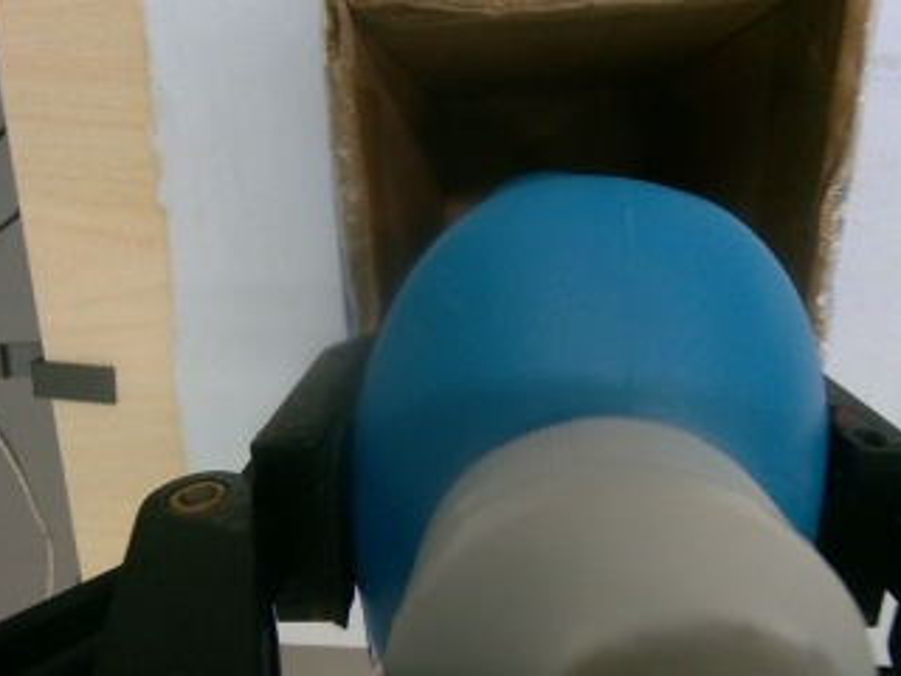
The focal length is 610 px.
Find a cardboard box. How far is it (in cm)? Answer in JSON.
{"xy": [688, 94], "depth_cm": 20.9}
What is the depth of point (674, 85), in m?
0.230
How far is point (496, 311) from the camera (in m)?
0.073
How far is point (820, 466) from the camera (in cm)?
7.7
